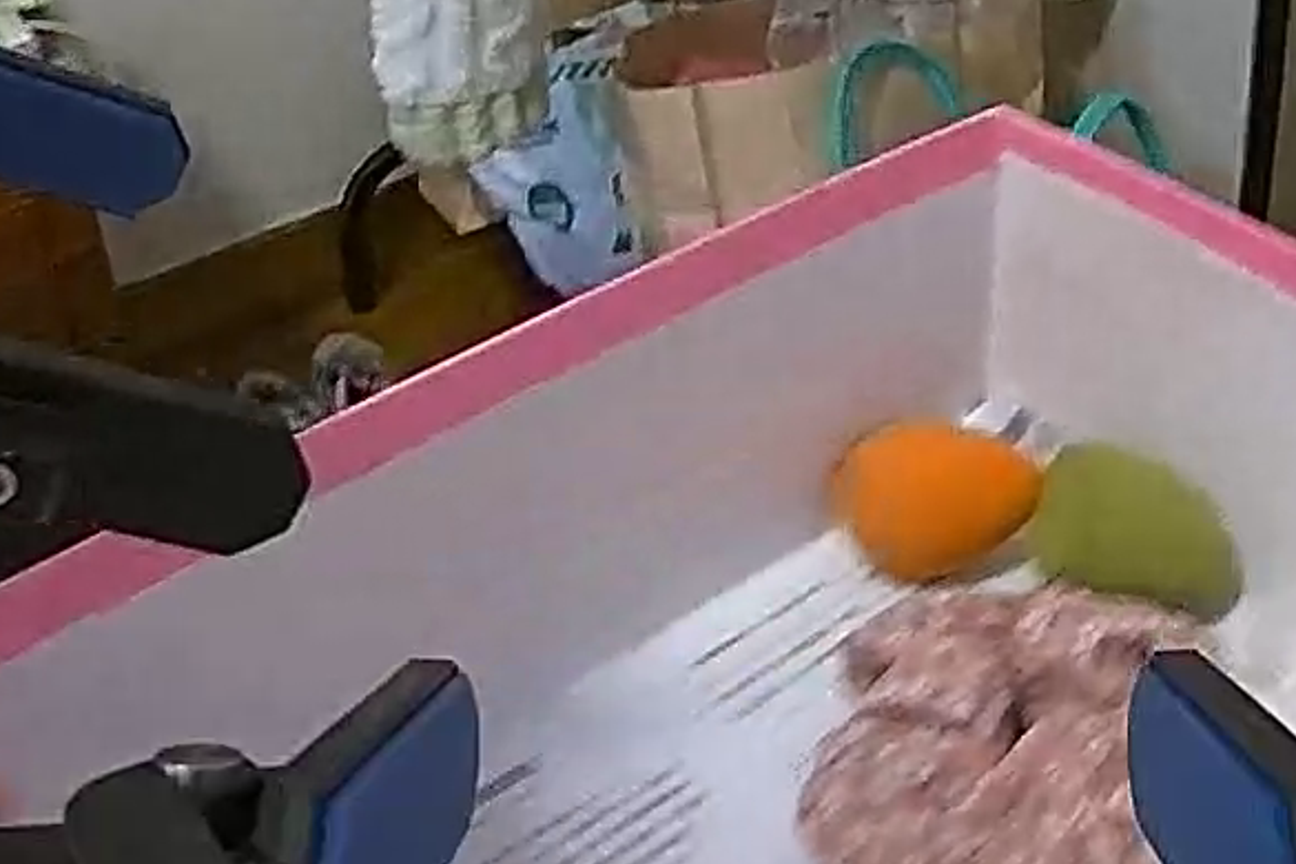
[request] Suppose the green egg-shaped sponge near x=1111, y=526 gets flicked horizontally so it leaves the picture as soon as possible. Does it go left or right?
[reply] right
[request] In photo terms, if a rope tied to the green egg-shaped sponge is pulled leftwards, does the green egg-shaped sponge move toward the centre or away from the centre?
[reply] toward the centre
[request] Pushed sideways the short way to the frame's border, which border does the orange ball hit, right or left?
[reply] right
